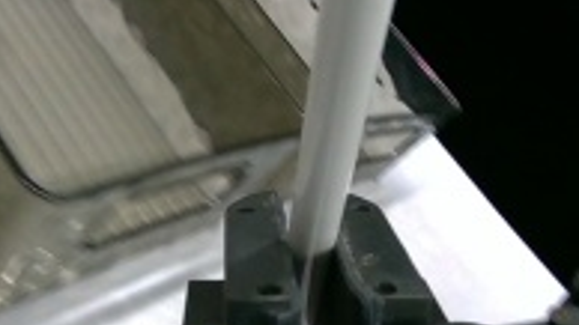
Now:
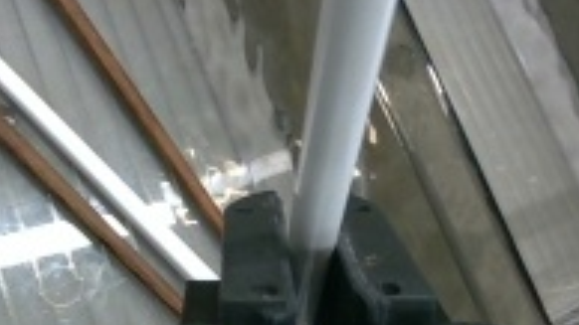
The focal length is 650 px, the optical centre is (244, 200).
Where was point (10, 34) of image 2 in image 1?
out of view
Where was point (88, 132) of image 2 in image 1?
out of view
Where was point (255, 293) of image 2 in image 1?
on the gripper
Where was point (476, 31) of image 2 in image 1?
[62, 34]
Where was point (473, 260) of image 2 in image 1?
out of view
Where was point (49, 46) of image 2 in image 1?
out of view
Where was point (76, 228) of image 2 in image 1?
out of view
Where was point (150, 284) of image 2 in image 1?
out of view
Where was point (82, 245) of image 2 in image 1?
out of view
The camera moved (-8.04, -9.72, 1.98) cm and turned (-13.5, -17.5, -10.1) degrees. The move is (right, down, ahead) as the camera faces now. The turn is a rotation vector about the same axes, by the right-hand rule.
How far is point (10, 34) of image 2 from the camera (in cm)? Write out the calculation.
Match in image 1: out of view, so can't triangulate
Estimated depth: about 20.8 cm
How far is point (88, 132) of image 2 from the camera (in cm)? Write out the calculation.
Match in image 1: out of view, so can't triangulate
Estimated depth: about 20.8 cm
